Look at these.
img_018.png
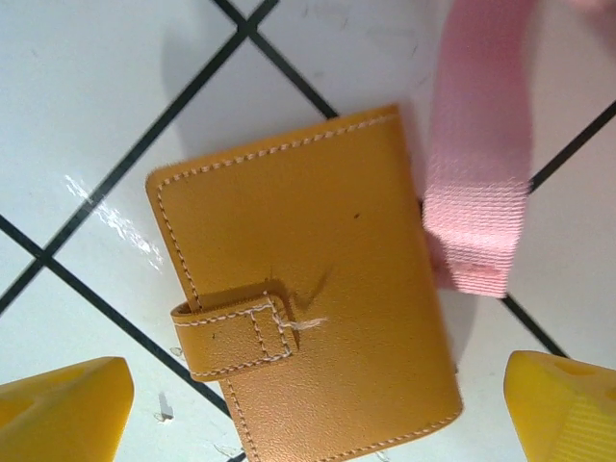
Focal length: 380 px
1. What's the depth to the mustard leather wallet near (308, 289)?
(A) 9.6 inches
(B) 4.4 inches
B
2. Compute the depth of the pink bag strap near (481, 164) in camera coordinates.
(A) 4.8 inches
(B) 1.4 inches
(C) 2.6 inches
A
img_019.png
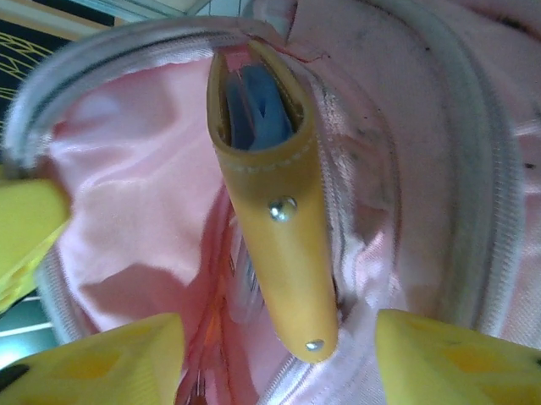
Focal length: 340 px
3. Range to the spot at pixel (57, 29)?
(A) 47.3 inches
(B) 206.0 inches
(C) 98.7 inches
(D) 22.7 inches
D
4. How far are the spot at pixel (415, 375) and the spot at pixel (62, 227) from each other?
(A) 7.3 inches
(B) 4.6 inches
B
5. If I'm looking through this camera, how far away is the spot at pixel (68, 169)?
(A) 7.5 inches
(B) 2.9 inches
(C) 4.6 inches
C
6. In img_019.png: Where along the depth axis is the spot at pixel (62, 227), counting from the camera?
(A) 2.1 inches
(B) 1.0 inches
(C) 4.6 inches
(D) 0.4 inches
C
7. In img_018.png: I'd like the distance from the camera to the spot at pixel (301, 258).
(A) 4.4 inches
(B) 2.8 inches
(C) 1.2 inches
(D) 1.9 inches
A
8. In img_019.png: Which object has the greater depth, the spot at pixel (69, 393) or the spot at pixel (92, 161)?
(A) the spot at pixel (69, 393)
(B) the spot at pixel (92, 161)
B
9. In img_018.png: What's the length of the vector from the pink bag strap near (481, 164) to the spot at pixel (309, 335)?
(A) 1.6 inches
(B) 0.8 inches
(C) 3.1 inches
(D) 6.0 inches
C
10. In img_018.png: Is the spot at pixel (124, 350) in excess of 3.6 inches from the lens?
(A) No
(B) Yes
B
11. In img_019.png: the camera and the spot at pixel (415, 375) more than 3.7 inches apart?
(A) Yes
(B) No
B
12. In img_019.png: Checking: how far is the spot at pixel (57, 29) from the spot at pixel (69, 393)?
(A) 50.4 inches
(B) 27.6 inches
B
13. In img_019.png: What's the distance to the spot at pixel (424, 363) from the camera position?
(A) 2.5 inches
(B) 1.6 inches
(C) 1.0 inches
A
